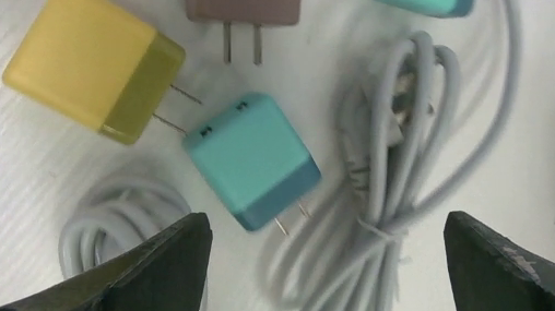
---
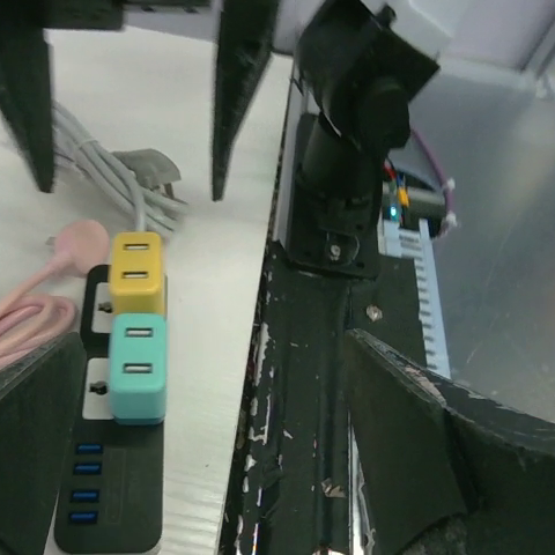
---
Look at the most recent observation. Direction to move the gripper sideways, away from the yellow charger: right.
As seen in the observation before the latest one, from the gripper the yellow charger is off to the left.
